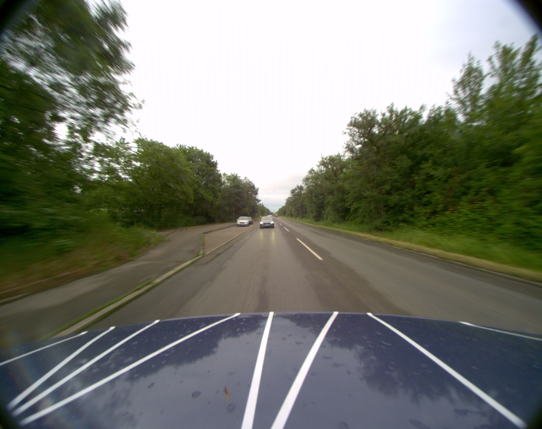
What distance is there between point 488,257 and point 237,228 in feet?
69.8

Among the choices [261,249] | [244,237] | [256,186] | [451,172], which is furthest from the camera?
[256,186]

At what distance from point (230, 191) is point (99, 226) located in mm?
39552

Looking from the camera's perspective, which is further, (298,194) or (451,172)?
(298,194)

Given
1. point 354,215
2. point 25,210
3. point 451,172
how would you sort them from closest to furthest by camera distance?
point 25,210 < point 451,172 < point 354,215

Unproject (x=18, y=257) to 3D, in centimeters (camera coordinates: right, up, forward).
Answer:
(-604, -98, 454)

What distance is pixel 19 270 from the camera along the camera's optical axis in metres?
4.33

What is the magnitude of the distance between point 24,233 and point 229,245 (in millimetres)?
7389

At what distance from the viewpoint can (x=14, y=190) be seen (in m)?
5.54

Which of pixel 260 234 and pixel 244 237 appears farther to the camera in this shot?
pixel 260 234

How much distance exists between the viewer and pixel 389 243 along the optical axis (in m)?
10.4

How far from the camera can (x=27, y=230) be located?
4947 mm

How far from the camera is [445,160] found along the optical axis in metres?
12.5

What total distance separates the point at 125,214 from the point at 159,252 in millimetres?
17302

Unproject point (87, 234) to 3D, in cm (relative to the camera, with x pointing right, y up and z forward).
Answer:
(-617, -61, 636)

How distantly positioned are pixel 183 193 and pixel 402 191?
24.0 m

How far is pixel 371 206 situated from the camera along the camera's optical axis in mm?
15968

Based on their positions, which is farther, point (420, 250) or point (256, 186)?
point (256, 186)

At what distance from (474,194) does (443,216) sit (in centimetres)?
182

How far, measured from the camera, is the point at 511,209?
790 centimetres

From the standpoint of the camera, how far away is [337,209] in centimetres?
2548

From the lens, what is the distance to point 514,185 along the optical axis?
27.9 feet

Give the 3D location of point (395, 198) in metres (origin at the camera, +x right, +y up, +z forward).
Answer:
(8.68, 1.28, 13.34)
